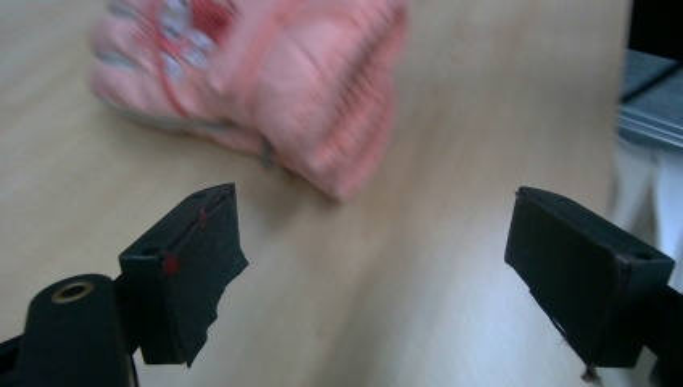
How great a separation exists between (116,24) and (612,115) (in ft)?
1.13

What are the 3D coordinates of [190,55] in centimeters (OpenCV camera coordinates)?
(-8.6, -8.0, 20.1)

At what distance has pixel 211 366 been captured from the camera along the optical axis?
0.17m

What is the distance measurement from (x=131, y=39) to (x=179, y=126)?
0.188 ft

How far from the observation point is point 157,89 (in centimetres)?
20.9

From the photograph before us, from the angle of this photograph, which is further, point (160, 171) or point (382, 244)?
point (160, 171)

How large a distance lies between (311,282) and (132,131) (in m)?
0.17

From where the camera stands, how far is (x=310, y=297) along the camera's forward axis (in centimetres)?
18.5

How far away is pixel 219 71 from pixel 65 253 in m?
0.14

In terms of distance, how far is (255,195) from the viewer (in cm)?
21.8

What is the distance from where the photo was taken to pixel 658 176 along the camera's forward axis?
234mm

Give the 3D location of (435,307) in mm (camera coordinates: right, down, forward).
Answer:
(50, 60, 183)

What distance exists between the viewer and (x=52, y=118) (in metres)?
0.25

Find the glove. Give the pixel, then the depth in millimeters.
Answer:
[266, 79], 165 millimeters

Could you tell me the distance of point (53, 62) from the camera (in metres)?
0.28

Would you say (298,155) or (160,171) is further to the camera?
(160,171)

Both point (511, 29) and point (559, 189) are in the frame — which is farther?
point (511, 29)

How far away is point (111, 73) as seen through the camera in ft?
0.70
